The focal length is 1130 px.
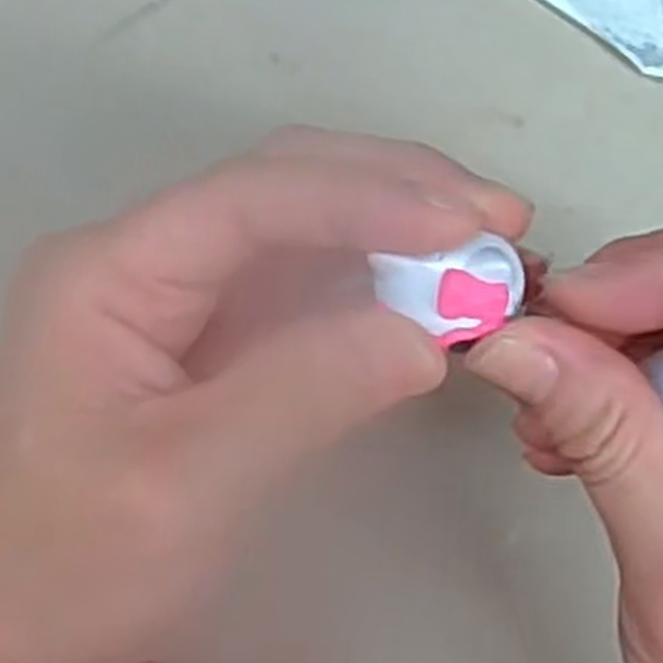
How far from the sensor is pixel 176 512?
7.67 inches

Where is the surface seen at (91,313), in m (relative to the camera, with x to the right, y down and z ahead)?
(-0.042, -0.003, 0.201)

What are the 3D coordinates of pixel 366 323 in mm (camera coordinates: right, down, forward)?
(6, -2, 201)

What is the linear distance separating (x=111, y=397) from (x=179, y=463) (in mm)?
20

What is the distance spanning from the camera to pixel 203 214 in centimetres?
19.7

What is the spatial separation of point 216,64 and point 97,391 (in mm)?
126

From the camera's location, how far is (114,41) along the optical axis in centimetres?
29.4

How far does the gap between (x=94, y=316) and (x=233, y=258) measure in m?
0.026

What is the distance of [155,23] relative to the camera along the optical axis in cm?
29.6

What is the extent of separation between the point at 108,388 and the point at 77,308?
0.60 inches

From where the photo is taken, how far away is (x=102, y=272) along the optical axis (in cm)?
20.1

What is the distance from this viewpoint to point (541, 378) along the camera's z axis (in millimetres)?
196

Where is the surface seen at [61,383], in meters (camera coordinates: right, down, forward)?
(-0.046, 0.009, 0.201)

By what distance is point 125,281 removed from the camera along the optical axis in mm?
201

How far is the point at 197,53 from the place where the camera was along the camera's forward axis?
0.297 metres

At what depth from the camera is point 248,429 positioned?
19.9cm
